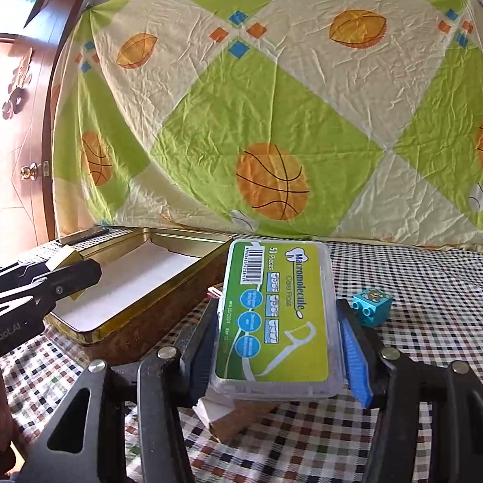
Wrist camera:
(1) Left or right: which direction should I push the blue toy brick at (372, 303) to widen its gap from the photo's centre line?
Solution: right
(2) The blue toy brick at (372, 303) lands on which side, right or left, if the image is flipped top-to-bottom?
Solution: right
